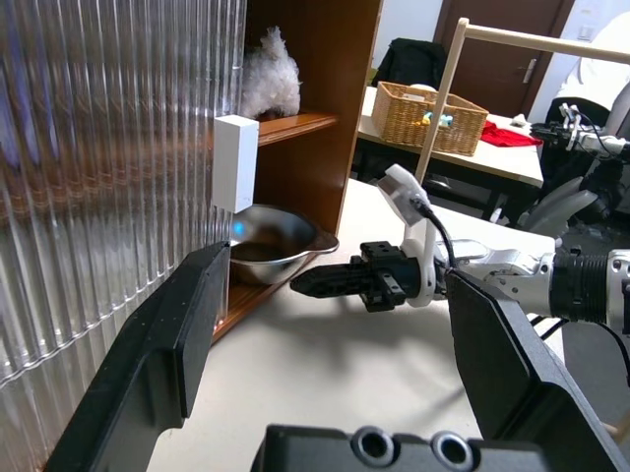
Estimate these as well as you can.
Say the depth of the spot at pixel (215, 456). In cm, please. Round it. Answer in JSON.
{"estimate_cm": 24}

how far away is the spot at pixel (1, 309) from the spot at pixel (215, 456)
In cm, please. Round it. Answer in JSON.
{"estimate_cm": 16}

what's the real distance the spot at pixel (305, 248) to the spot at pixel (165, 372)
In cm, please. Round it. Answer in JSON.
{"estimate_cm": 33}

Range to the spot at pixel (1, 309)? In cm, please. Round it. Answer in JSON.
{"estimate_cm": 15}

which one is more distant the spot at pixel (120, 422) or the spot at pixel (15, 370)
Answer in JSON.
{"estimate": "spot at pixel (15, 370)"}

